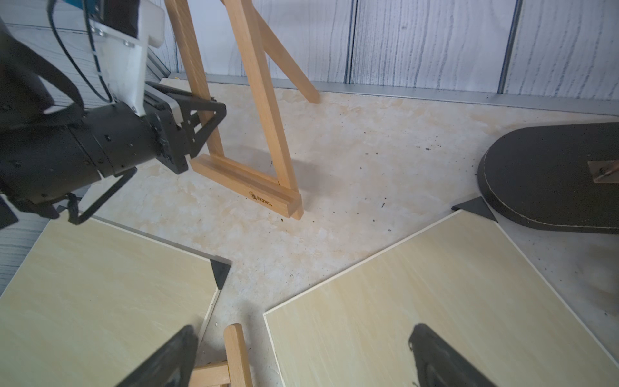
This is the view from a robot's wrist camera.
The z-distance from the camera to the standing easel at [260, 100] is 8.4 inches.
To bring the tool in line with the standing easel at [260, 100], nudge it left.
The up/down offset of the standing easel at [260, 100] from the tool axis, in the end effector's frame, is 3.1 inches up.
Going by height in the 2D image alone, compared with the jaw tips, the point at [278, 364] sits lower.
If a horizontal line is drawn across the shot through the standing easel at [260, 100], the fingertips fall below it.
